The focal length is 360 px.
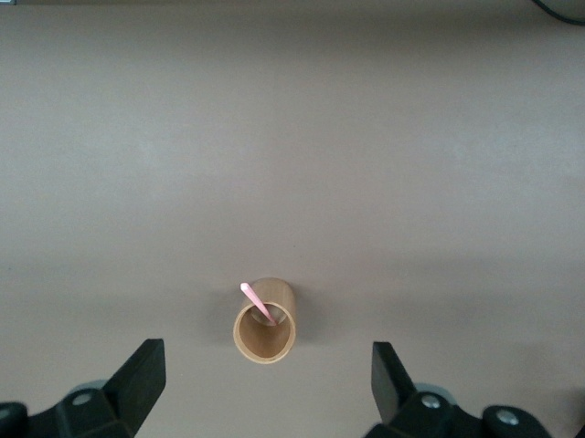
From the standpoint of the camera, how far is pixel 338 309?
57.2 cm

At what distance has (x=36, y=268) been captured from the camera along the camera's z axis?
575 mm

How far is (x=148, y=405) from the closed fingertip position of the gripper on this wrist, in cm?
5.5

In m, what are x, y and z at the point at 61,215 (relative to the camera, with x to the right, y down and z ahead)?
(-0.376, -0.007, 0.566)

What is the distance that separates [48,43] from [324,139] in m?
0.449

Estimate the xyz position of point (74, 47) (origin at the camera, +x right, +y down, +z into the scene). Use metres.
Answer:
(-0.340, -0.267, 0.540)

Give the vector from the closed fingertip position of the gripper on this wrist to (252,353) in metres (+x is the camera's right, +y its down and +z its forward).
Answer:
(-0.043, 0.113, 0.292)

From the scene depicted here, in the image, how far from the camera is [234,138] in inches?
21.60

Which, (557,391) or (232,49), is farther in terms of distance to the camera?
(557,391)

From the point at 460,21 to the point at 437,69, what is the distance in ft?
0.254

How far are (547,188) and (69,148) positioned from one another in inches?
29.62

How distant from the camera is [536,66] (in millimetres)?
530

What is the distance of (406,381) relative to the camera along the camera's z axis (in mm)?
116

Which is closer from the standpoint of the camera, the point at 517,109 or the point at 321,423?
the point at 517,109

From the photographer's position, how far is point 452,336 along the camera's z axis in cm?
57.3

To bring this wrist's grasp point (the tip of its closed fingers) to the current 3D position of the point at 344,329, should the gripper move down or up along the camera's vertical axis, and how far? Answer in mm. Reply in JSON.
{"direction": "down", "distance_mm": 119}

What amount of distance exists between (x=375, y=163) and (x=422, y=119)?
98 millimetres

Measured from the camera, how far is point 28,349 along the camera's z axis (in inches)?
23.16

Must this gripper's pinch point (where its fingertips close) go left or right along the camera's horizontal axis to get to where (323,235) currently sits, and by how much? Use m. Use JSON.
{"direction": "right", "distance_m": 0.056}

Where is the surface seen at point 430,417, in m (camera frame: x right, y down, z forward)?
(0.038, 0.055, 0.097)

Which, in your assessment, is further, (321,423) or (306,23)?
(321,423)

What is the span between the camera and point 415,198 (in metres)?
0.552

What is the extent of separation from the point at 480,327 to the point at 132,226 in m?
0.584

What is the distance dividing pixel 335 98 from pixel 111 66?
0.350m

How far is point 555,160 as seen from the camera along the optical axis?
54.3cm
